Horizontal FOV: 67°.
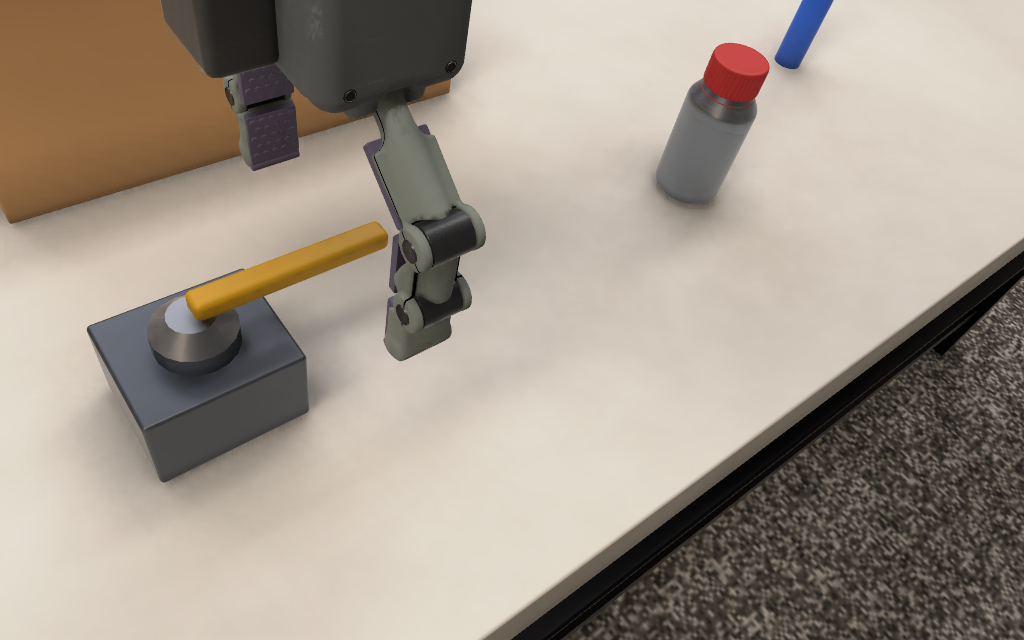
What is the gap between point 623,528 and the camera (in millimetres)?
356

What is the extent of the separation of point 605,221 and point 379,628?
0.279 m

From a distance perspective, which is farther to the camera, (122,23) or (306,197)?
(306,197)

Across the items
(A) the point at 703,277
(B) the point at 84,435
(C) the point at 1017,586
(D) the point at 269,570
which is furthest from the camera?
(C) the point at 1017,586

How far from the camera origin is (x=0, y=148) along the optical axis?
1.223ft

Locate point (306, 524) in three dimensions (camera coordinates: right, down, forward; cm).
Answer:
(-8.8, 8.8, 33.1)

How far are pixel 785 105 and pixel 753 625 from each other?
0.841 meters

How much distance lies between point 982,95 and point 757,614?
31.77 inches

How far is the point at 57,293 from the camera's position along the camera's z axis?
0.383 metres

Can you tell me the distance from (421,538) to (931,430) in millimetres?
1389

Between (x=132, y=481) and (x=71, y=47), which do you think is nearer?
(x=132, y=481)

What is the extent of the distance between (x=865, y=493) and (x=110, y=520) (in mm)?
1296

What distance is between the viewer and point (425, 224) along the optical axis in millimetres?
235

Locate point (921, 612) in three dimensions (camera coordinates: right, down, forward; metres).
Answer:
(0.641, 0.458, 1.213)

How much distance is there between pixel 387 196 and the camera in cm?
23.6

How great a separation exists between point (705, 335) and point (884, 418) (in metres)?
1.180

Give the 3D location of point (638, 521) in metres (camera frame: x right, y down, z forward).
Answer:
(0.059, 0.094, 0.360)

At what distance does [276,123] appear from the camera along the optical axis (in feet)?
1.066

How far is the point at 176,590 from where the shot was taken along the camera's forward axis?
0.306 meters

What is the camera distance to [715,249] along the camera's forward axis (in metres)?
0.487

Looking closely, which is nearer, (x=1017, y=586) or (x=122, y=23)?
(x=122, y=23)

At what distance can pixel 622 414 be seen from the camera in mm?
396

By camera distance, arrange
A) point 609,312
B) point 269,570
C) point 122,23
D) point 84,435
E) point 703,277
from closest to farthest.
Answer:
point 269,570 < point 84,435 < point 122,23 < point 609,312 < point 703,277
